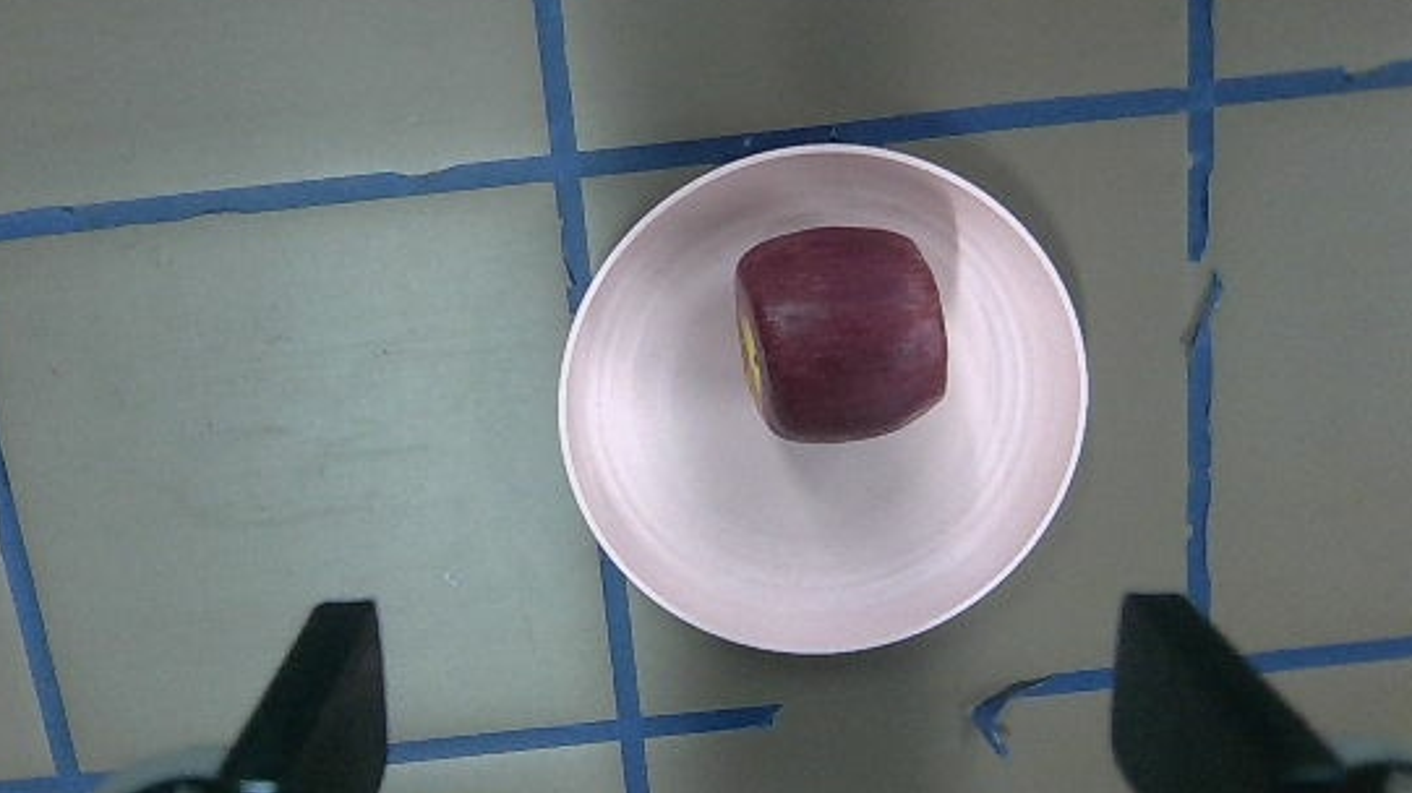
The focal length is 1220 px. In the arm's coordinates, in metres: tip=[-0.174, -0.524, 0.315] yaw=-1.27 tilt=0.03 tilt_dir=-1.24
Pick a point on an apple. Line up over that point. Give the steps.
Apple: pixel (836, 303)
Going straight down, the gripper lands at: (682, 267)
Gap right in the picture ≈ 0.049 m
Gap up in the picture ≈ -0.003 m
Picture right, in the arm's axes = (cos(yaw), sin(yaw)) = (cos(-1.27), sin(-1.27)) = (0.296, -0.955)
Picture up, in the arm's axes = (-sin(yaw), cos(yaw)) = (0.955, 0.296)
Move = gap right × picture right + gap up × picture up = 0.049 × (0.296, -0.955) + (-0.003) × (0.955, 0.296) = (0.012, -0.048) m
Goal = tip + move = (-0.174, -0.524) + (0.012, -0.048) = (-0.162, -0.572) m
Length of the move = √(0.012² + (-0.048)²) = 0.049 m
Already lined up (within 0.02 m)? 0.049 ≥ 0.02, so no
